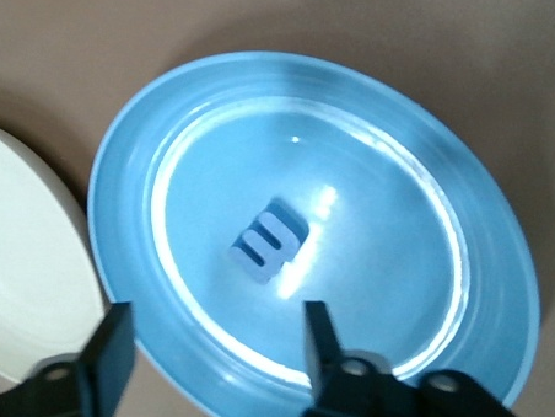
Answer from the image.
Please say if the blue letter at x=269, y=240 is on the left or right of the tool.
Right, no doubt.
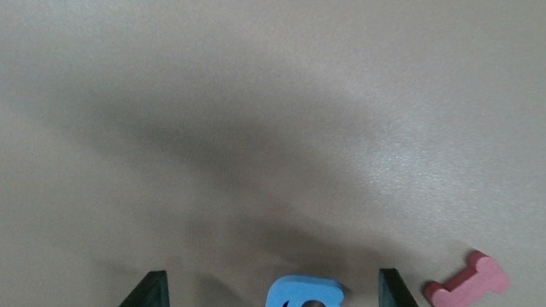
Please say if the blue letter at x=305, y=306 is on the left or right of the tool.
Right, no doubt.
